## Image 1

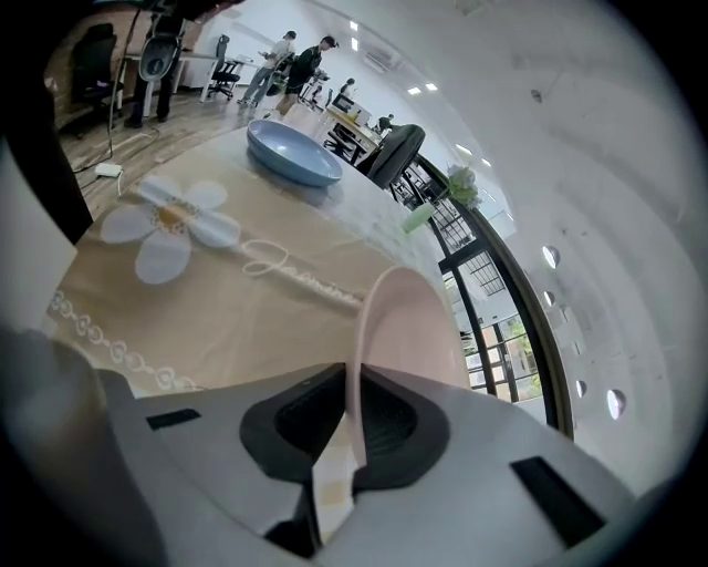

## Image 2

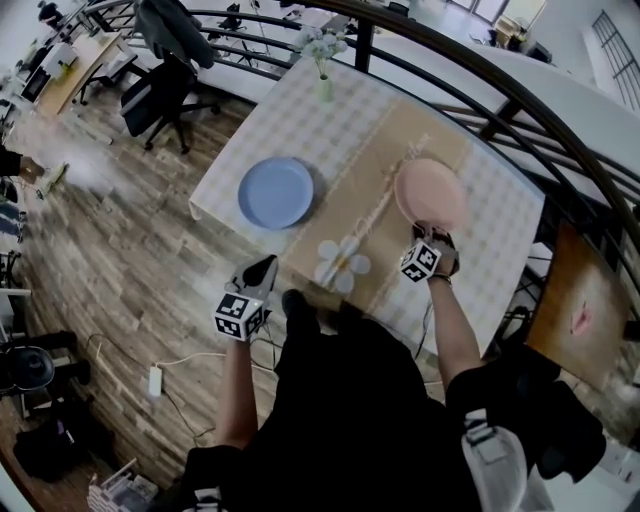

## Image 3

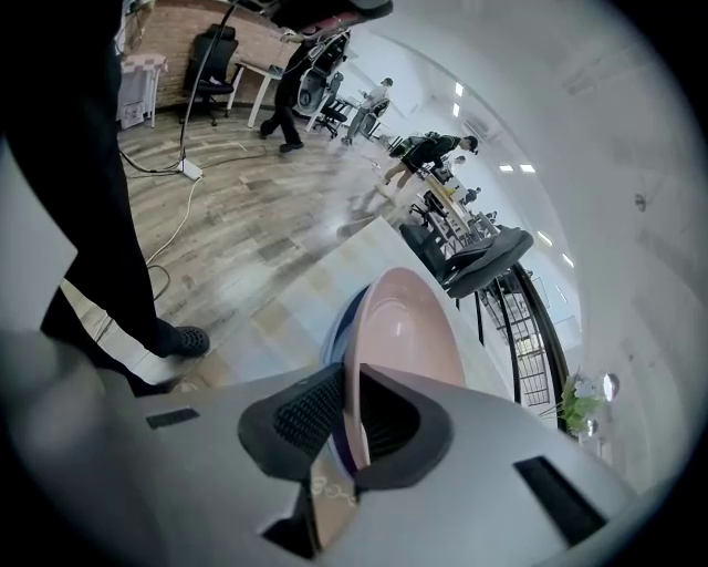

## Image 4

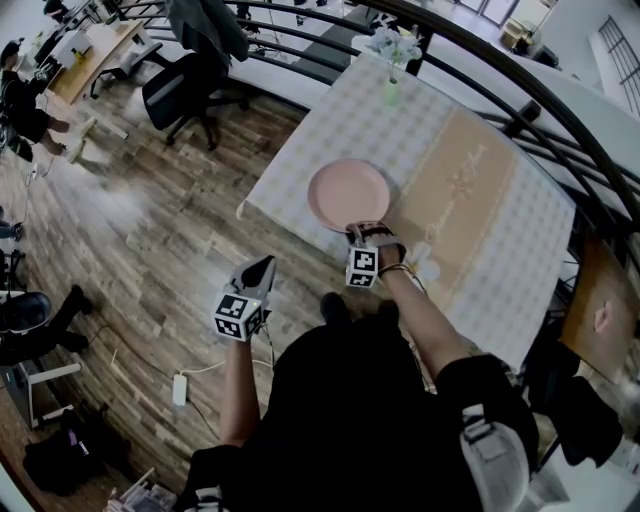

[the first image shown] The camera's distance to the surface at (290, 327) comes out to 18.1 cm.
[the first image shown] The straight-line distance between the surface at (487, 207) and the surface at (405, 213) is 555.8 cm.
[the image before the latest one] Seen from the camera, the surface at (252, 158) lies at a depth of 127.1 cm.
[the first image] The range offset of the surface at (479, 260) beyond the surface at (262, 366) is 424.9 cm.
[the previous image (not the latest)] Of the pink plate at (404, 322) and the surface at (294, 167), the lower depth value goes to the pink plate at (404, 322).
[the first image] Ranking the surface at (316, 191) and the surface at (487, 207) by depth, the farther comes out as the surface at (487, 207).
